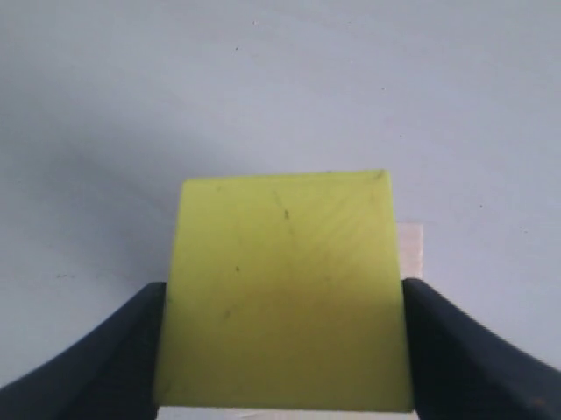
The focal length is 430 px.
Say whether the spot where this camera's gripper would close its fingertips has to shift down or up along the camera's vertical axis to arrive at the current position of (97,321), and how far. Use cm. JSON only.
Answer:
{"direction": "down", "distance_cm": 4.5}

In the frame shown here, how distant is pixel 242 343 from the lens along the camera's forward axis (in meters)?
0.084

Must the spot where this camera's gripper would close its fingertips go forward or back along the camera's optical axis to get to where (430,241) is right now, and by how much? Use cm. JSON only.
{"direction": "forward", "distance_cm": 12.9}

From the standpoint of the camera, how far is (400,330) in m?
0.095

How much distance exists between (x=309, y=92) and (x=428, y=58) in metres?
0.086

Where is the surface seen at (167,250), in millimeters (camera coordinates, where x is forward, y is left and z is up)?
(280, 72, -37)

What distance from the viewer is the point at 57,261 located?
0.292 m

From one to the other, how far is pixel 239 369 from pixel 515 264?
8.30 inches

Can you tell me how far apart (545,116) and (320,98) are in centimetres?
14.2

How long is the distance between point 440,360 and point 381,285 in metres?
0.019

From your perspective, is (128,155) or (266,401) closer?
(266,401)

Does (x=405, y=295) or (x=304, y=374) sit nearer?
(x=304, y=374)

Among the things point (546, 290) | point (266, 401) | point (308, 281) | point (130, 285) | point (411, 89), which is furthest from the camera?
point (411, 89)

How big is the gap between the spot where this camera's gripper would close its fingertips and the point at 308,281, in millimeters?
23

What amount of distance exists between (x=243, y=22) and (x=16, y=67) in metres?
0.205

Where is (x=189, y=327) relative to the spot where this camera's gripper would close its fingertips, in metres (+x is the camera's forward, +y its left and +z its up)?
(-0.017, 0.023, 0.002)

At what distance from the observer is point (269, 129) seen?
304 millimetres

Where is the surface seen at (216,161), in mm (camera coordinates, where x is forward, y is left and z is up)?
(300, 43, 22)

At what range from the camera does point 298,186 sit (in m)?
0.111

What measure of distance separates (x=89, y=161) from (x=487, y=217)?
27.3 cm

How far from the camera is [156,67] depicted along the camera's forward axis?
351 mm

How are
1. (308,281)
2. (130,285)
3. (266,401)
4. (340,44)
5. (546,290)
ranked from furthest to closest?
(340,44)
(130,285)
(546,290)
(308,281)
(266,401)

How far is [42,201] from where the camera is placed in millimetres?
315

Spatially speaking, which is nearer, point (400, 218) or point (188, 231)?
point (188, 231)

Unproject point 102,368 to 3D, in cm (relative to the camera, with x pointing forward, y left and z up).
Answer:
(7.7, 3.1, -3.1)

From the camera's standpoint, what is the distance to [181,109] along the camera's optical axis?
1.072 ft

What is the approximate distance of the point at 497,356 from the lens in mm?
76
